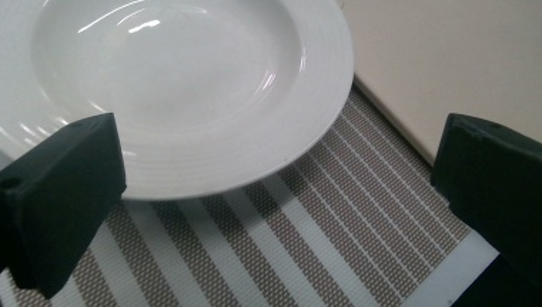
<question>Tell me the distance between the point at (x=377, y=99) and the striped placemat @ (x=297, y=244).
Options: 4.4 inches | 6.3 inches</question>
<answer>4.4 inches</answer>
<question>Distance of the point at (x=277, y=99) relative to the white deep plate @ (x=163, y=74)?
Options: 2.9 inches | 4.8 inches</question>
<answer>2.9 inches</answer>
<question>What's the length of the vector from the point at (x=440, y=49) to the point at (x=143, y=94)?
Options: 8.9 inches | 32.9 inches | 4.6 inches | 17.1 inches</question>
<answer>8.9 inches</answer>
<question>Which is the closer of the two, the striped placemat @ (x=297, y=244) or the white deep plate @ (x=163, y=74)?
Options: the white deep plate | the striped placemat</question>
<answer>the striped placemat</answer>
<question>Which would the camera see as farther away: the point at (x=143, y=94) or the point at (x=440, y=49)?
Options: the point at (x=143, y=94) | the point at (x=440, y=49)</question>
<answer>the point at (x=440, y=49)</answer>
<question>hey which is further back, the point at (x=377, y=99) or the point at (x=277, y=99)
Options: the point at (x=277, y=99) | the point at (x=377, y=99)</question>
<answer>the point at (x=377, y=99)</answer>
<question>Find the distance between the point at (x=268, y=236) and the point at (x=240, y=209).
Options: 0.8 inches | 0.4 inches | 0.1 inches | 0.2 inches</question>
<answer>0.8 inches</answer>
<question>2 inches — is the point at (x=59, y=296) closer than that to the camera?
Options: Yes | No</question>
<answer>No</answer>
